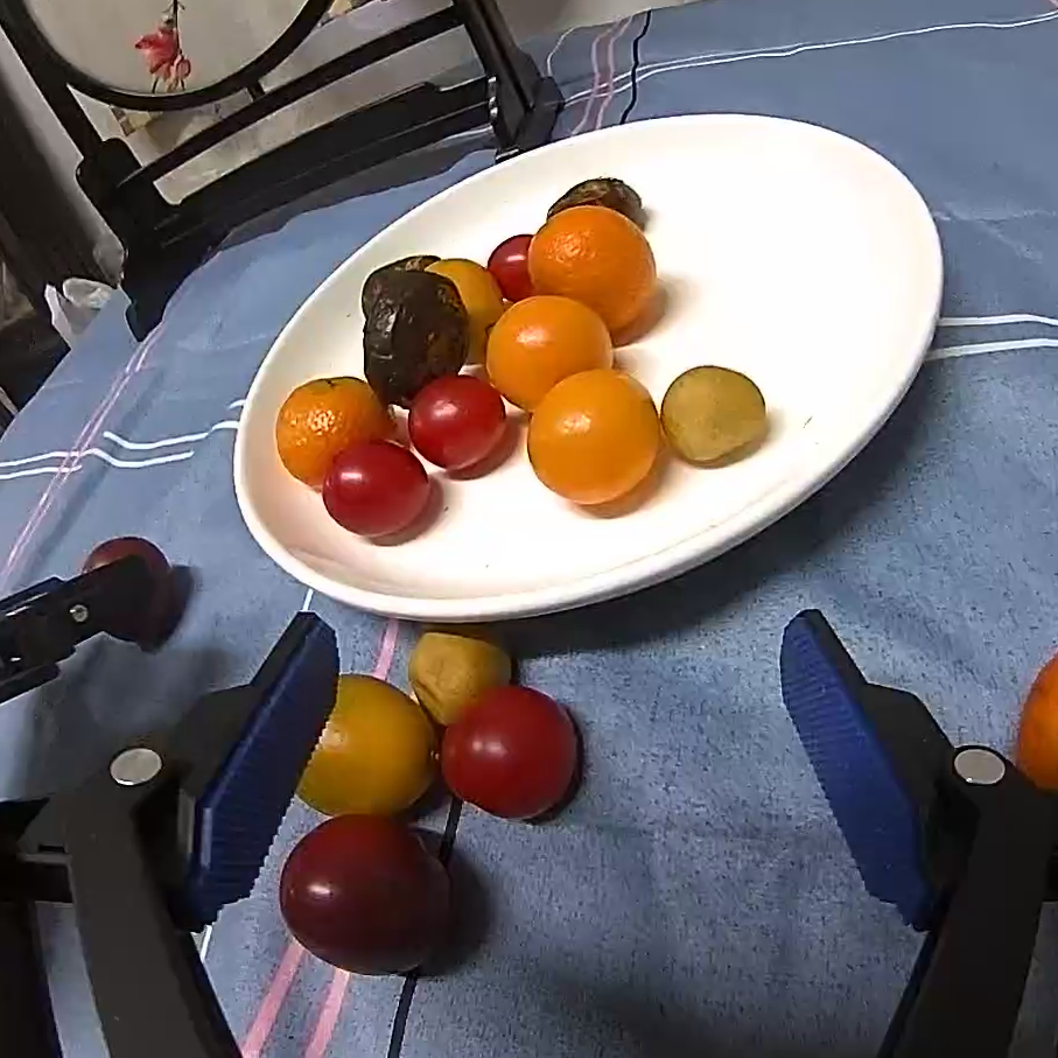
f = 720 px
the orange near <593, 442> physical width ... 3.6 centimeters
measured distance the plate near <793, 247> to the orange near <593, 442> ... 12.3 centimeters
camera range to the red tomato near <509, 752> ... 14.2 centimeters
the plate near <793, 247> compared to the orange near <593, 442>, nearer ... the orange
